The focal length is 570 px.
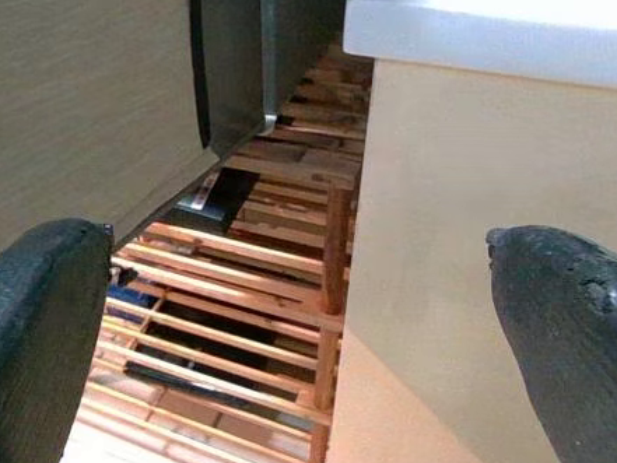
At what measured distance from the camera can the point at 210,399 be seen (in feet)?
2.989

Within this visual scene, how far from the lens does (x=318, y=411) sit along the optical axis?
2.486 feet

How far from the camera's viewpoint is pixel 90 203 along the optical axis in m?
0.300

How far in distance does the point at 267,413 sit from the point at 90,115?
2.384 ft

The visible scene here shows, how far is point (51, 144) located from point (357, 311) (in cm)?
37.2

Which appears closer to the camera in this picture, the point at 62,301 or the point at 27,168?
the point at 62,301

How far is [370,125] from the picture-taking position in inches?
16.55

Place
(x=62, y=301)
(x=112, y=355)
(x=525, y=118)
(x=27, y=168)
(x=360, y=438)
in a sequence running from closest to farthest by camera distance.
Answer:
(x=62, y=301), (x=27, y=168), (x=525, y=118), (x=360, y=438), (x=112, y=355)

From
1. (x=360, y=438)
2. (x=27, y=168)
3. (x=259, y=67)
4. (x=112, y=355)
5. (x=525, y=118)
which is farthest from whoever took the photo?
(x=112, y=355)

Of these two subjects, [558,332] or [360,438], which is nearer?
[558,332]

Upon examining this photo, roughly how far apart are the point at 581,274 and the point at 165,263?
679mm

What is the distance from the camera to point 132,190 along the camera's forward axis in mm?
340

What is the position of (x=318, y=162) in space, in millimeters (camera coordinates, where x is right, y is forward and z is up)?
(8, 518, 63)

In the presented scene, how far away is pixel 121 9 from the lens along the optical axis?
27.8 cm

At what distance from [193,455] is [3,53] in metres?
0.852

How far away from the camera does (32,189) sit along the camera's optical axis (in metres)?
0.253

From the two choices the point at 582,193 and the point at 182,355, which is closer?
the point at 582,193

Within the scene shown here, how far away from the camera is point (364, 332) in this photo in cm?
58.4

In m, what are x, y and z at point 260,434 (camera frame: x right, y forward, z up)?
(-0.082, 0.962, -0.334)

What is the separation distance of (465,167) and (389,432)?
38.5cm

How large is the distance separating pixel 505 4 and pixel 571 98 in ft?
0.232

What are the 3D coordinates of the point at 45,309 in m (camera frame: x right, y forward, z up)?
(-0.033, 0.070, -0.010)

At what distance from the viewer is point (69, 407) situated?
8.3cm
